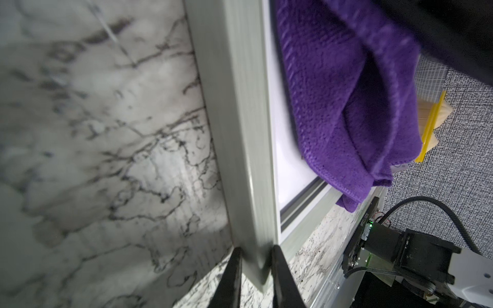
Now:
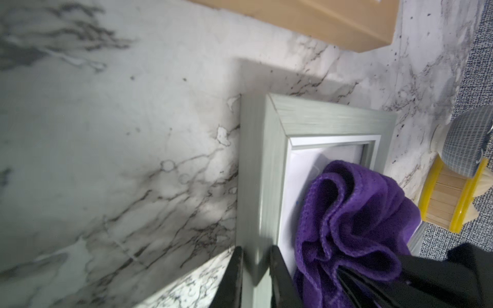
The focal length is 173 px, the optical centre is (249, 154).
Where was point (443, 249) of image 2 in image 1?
[405, 185]
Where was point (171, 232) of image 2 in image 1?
[166, 21]
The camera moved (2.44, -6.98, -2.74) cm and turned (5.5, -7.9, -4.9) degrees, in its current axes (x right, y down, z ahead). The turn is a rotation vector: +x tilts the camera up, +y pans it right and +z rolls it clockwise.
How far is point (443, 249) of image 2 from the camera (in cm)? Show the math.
Same point in image 1: (405, 185)
Lens distortion: small, but non-square pixels can throw off triangulation
Depth ≈ 56.3 cm
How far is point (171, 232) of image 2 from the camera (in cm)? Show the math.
Same point in image 1: (166, 21)
Lens distortion: small, but non-square pixels can throw off triangulation
Depth ≈ 8.5 cm
